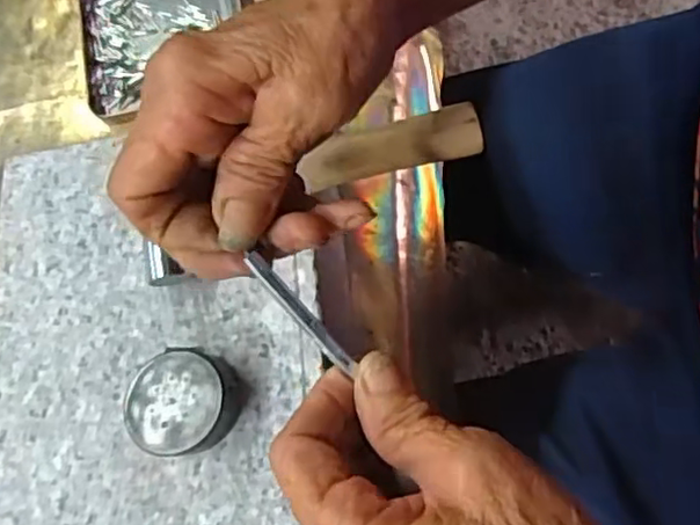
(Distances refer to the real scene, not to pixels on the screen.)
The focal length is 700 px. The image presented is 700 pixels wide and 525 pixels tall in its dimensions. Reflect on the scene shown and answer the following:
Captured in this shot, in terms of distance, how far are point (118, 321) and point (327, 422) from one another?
5.32 inches

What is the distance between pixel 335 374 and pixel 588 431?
224 millimetres

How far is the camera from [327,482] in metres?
0.21

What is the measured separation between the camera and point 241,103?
21.9 cm

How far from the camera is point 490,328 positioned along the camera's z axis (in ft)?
2.95

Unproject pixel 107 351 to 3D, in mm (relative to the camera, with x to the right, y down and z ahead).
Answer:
(-97, 34, 325)

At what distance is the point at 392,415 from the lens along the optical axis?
0.747 feet

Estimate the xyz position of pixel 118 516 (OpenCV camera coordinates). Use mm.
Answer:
(-84, 94, 310)

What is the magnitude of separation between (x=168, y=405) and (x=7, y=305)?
0.10 m

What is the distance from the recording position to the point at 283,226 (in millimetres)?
235

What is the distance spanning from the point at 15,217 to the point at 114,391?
0.10 m

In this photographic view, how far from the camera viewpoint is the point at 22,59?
0.46 meters

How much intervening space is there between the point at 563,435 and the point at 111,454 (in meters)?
0.24

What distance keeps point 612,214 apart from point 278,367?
10.90 inches

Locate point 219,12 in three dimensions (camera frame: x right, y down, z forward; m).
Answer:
(-0.080, -0.160, 0.445)

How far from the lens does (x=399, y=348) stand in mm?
388

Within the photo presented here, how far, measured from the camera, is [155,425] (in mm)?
292

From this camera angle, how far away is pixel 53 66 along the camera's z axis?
1.497ft
